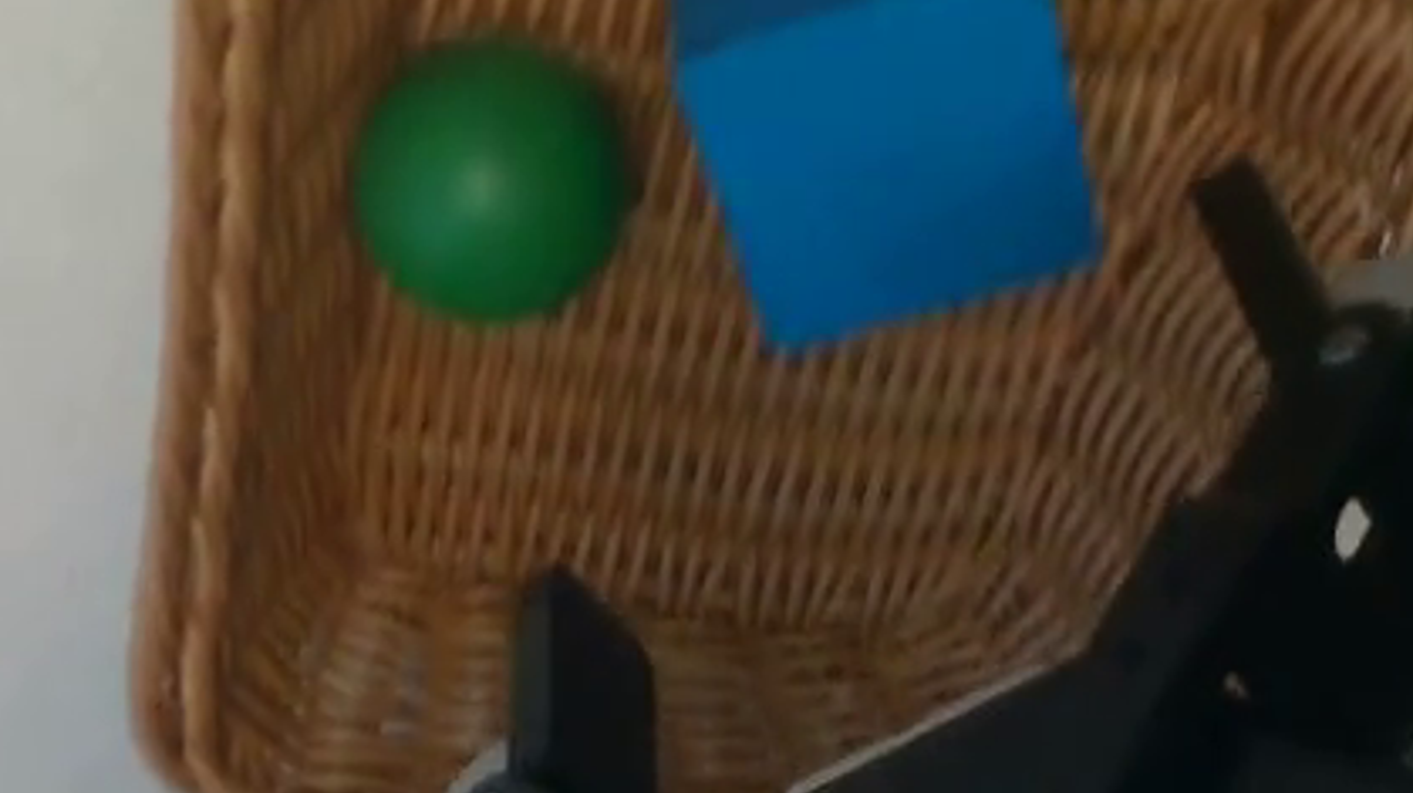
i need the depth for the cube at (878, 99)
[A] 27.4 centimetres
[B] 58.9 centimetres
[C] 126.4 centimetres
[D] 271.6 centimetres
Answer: [A] 27.4 centimetres
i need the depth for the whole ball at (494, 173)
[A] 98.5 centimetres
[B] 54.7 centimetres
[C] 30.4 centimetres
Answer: [C] 30.4 centimetres
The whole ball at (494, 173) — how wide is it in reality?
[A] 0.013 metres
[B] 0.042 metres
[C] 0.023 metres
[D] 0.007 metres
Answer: [B] 0.042 metres
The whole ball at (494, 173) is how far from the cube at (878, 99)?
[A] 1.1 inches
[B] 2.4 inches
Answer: [B] 2.4 inches
